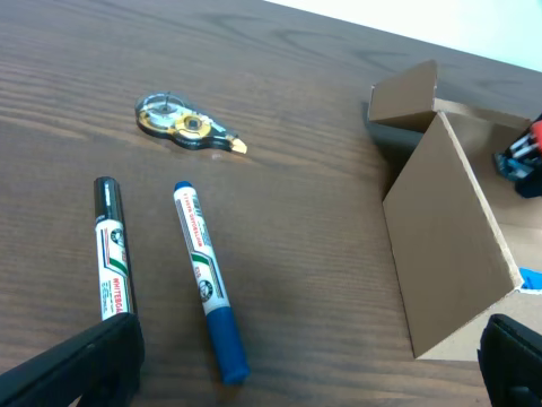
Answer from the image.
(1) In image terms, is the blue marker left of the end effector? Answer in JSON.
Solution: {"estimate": true}
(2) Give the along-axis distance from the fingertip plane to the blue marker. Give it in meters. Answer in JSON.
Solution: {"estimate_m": 0.099}
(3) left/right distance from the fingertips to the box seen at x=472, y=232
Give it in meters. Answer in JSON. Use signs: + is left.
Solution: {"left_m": -0.091}
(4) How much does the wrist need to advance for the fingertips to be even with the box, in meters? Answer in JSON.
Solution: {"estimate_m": 0.104}
